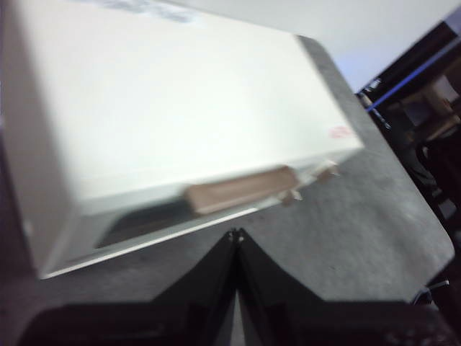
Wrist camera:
How far in front of the end effector tip, along its axis, is the door handle at (240, 190)? Tell me briefly.
0.154 m more.
How big is the sideways gap from the hand to the door handle at (240, 190), and which way? Tell me briefly.
About 0.003 m to the right.
